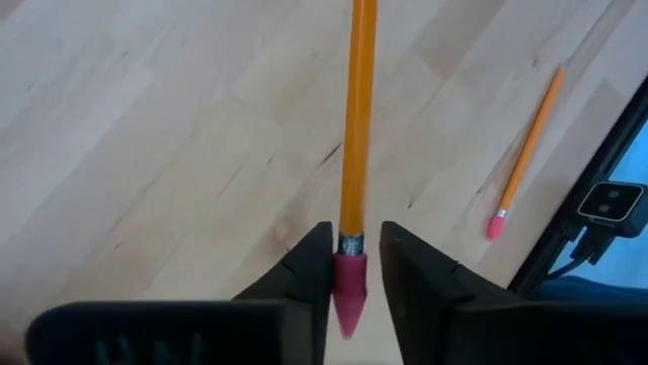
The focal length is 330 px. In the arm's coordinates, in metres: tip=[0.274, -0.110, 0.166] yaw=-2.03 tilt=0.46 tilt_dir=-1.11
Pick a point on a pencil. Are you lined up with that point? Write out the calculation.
Pencil: pixel (356, 121)
Where the gripper would land: (280, 211)
Offset right in the picture ≈ -0.007 m (as if seen from straight overhead; perspective puts the point's pixel right of the landing spot)
Offset up in the picture ≈ 0.037 m
Picture right, in the arm's axes = (cos(yaw), sin(yaw)) = (cos(-2.03), sin(-2.03)) = (-0.443, -0.896)
Picture up, in the arm's axes = (-sin(yaw), cos(yaw)) = (0.896, -0.443)
Move = offset right · picture right + offset up · picture up = -0.007 · (-0.443, -0.896) + 0.037 · (0.896, -0.443) = (0.036, -0.010) m
New position = tip + move = (0.274, -0.110) + (0.036, -0.010) = (0.310, -0.120) m
Distance to move = √(0.036² + (-0.010)²) = 0.037 m
Lined up (within 0.02 m)? 0.037 ≥ 0.02, so no
